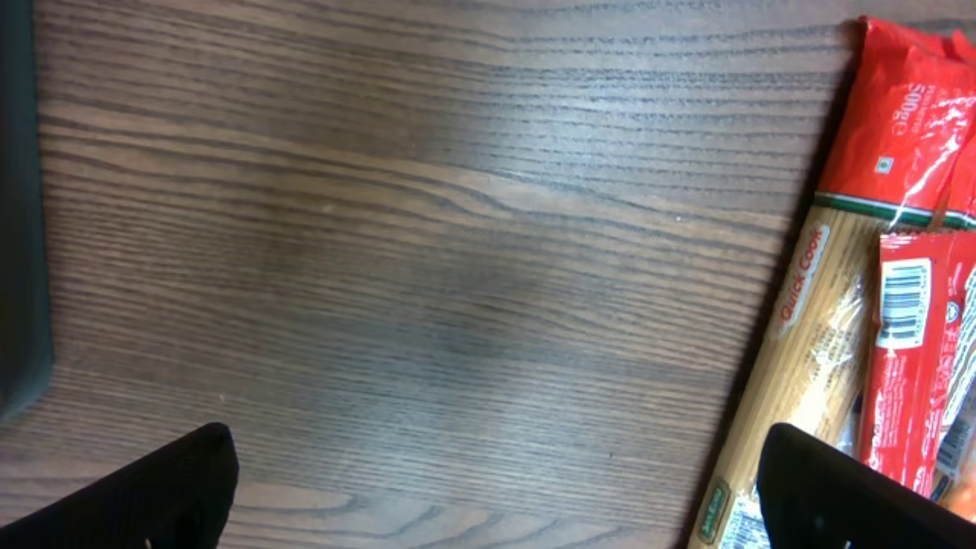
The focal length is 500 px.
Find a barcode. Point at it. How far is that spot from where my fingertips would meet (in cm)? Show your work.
Where the fingertips would meet: pixel (485, 451), depth ≈ 9.5 cm
Barcode: pixel (906, 275), depth ≈ 17.4 cm
Ahead = object depth - fingertip depth = 17.4 - 9.5 = 7.9 cm
Right of the fingertips ≈ 14.9 cm
Down from the fingertips ≈ -3.4 cm
Straight-line distance = √(ahead² + right² + down²) = √(7.9² + 14.9² + (-3.4)²) = 17.2 cm
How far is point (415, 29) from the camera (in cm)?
18.8
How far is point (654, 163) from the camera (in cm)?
20.3
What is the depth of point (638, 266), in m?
0.215
